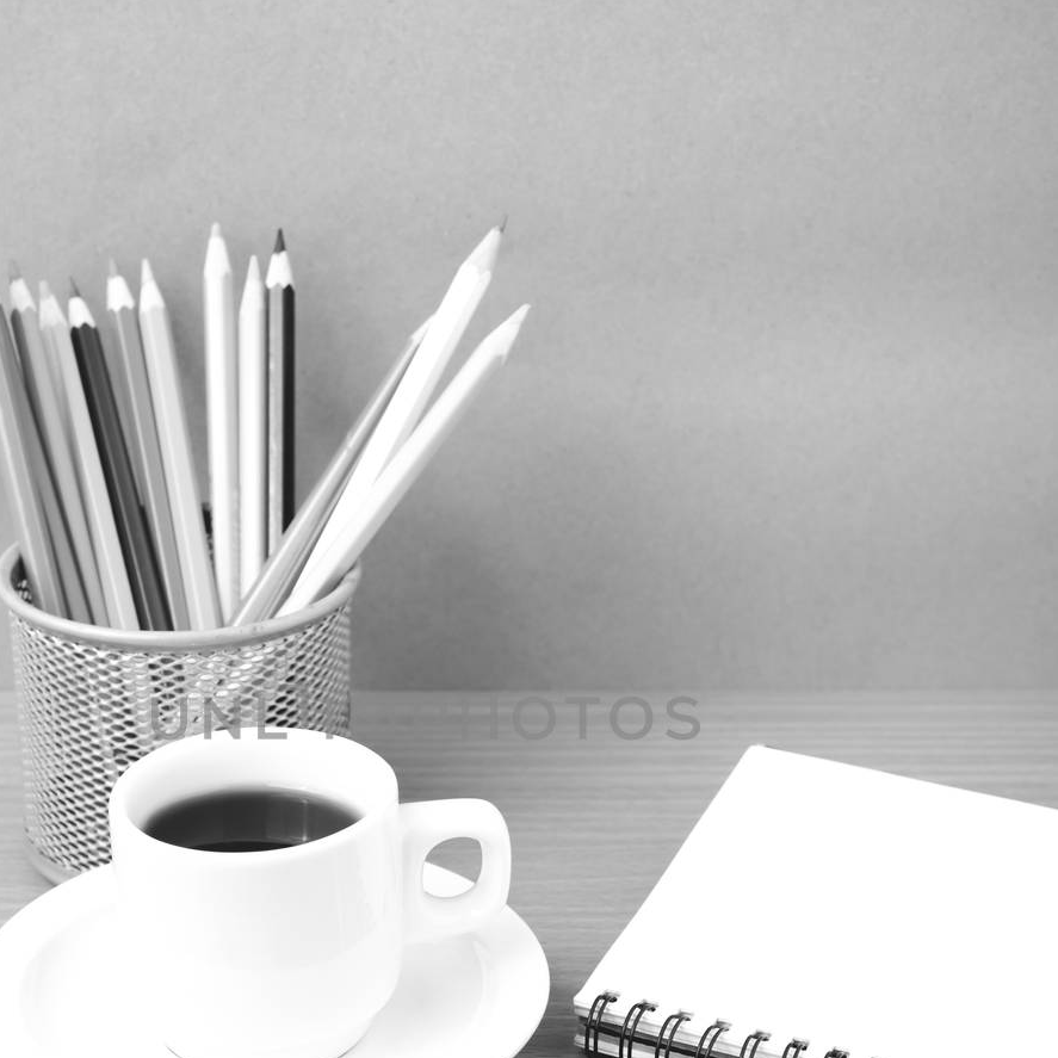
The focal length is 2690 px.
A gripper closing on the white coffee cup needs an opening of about 7 cm.
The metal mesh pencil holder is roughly 8 cm across.
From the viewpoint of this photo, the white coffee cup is 55 cm away.
